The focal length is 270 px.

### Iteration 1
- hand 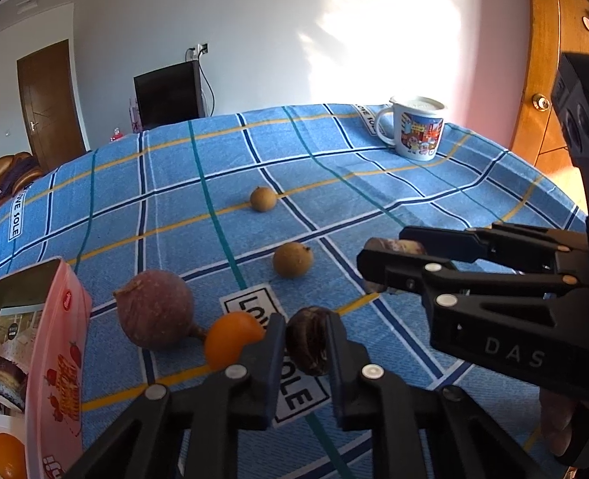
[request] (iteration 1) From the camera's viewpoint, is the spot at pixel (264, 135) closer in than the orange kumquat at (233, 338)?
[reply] no
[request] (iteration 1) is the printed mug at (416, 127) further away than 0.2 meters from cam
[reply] yes

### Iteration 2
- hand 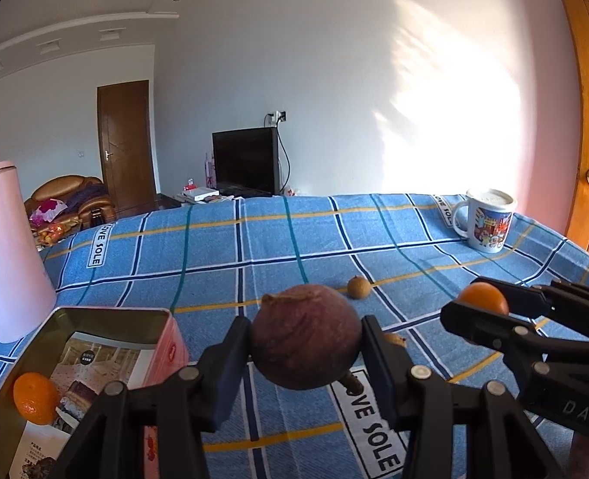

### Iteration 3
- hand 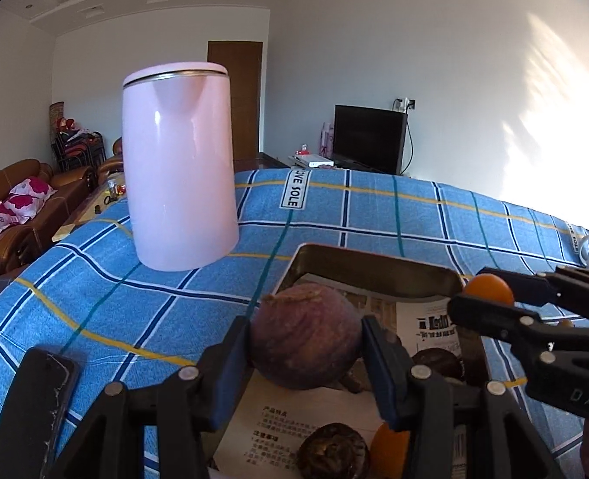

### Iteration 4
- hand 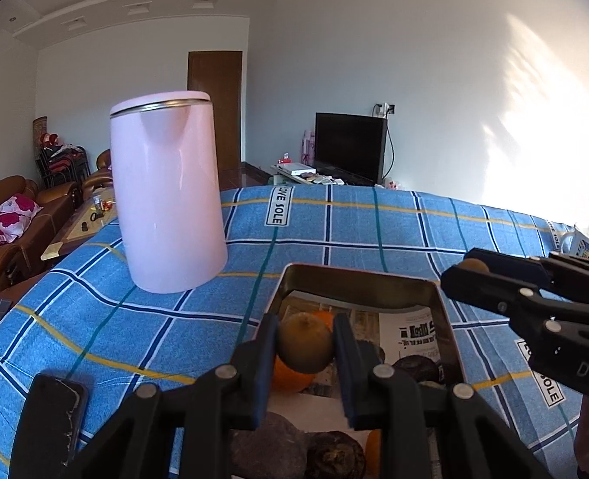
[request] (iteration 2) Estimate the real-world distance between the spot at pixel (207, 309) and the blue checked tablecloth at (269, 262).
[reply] 0.112 meters
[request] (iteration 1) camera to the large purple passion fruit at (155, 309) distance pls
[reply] 0.118 meters from the camera.
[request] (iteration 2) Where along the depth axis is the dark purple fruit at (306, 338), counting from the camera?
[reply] The camera is 0.090 meters from the dark purple fruit at (306, 338).
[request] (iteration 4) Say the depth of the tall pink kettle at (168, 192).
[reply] Around 0.241 meters.
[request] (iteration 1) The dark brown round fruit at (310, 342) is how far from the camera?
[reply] The depth is 0.114 meters.
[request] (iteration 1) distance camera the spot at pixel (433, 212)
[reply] Somewhere near 0.263 meters.
